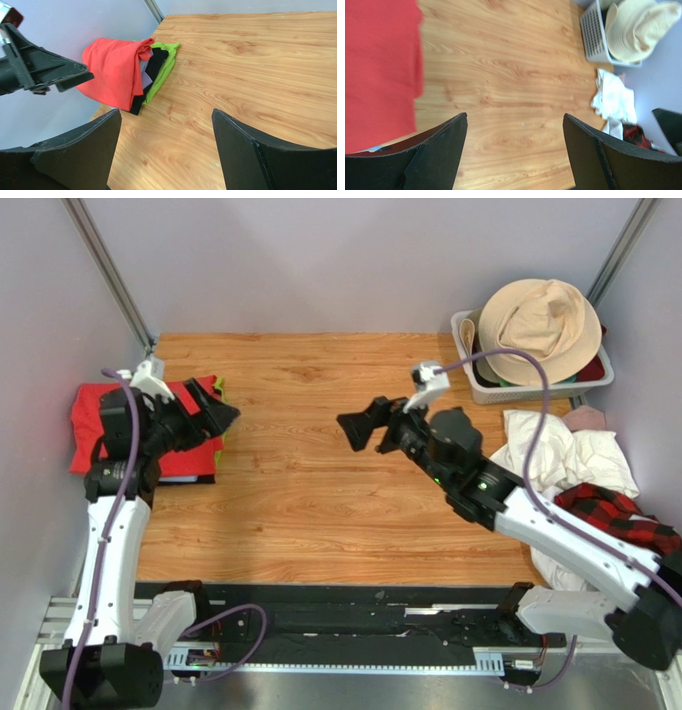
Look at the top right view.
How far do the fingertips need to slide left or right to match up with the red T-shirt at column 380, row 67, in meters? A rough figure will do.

0.24 meters left

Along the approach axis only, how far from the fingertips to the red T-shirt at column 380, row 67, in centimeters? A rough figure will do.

15 centimeters

